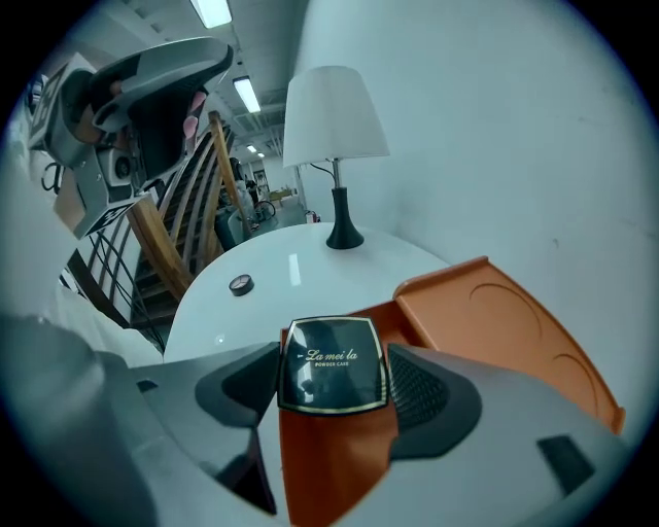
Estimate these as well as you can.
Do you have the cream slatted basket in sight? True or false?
False

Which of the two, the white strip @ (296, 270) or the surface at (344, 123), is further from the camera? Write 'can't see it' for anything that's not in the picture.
The white strip @ (296, 270)

